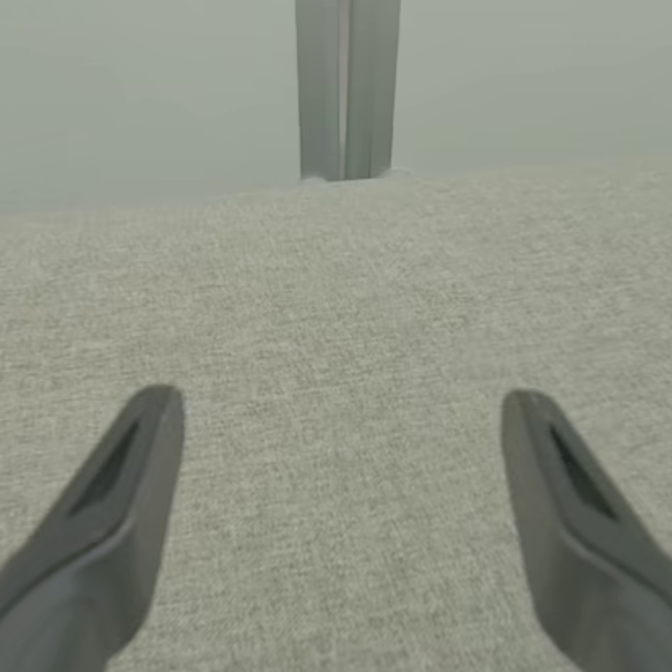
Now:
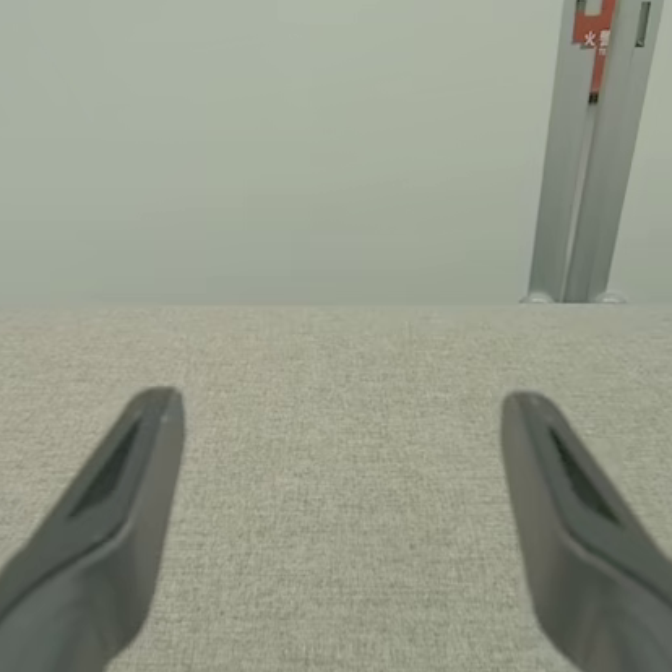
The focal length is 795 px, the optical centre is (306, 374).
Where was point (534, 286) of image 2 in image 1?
[307, 164]
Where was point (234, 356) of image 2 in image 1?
out of view
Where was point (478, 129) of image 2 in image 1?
out of view
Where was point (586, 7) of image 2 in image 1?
out of view
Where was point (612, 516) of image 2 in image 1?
on the gripper
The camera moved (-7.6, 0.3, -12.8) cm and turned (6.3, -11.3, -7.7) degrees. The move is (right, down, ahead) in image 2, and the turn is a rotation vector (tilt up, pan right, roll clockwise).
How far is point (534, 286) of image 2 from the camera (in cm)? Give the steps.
In image 1: (307, 164)
Lens distortion: small
Without the rotation = (307, 164) rotated by (-6.3, 11.3, 7.7) degrees = (486, 264)
Shift in x = 486 - 534 = -48 px
Pixels from centre = 486 - 306 = 180 px
Depth = (focal length * move right - pixels from centre * move ahead) / shift = (795 * (-7.6) - 180 * (-12.8)) / (-48) = (-6042 - (-2304)) / (-48) = -3738 / (-48) = 77.9 cm
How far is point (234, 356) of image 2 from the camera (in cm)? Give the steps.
In image 1: out of view, so can't triangulate
Depth by eye ~ 40.6 cm
